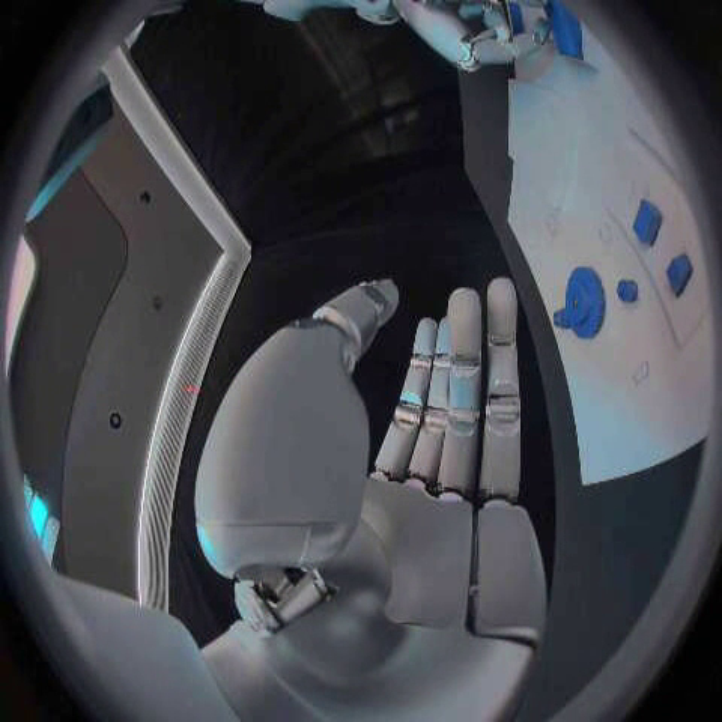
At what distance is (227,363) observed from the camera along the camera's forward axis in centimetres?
111.5

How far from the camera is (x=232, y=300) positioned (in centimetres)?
138.6

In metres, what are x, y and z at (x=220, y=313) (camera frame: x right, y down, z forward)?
(-1.098, -0.298, 1.330)

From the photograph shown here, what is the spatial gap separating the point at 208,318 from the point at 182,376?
39.3 cm

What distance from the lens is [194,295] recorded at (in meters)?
1.155

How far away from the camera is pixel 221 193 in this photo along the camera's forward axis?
48.24 inches

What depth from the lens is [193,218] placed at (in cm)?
107.0

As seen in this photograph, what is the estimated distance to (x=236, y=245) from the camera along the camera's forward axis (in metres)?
1.430

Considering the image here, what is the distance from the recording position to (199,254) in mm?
1157

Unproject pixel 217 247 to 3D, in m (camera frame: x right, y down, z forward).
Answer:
(-1.156, -0.727, 1.280)

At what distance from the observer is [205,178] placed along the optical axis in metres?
1.094

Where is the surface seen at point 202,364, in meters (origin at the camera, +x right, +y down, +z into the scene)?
(-1.163, 0.017, 1.208)

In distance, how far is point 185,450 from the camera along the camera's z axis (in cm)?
108.1

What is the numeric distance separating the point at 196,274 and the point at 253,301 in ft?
1.800
